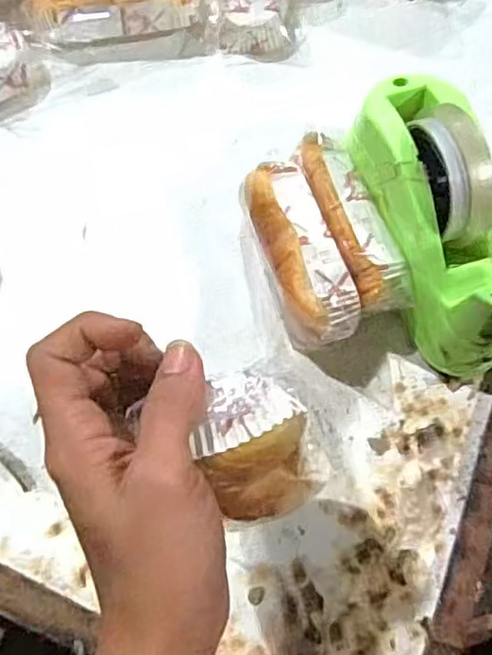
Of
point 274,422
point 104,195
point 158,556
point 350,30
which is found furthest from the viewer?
point 350,30

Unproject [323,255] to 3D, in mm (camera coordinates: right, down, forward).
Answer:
(53, -50, 417)

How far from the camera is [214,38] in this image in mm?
538

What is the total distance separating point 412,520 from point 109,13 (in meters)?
0.463

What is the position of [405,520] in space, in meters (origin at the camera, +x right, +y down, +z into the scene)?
(0.109, 0.130, 0.431)

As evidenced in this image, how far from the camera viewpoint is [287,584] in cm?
41.9

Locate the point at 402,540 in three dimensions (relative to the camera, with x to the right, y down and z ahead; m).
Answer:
(0.106, 0.142, 0.427)

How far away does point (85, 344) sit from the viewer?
25.0 centimetres

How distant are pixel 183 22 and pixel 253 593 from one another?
1.474 ft

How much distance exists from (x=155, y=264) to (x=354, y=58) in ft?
0.883

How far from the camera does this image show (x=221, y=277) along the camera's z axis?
1.578 ft

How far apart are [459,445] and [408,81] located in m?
0.262

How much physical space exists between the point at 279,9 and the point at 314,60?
54mm

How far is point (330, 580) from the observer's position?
0.421m

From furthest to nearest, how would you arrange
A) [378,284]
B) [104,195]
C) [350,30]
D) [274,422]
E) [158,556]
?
[350,30], [104,195], [378,284], [274,422], [158,556]

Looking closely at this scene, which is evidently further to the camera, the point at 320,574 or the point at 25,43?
the point at 25,43

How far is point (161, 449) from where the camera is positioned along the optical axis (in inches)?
9.05

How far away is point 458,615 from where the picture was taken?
40.5 centimetres

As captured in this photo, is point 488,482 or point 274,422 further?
point 488,482

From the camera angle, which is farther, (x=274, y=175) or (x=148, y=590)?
(x=274, y=175)

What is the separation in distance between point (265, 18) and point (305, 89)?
70 millimetres

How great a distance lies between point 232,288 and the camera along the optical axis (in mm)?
478

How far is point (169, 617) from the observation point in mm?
220
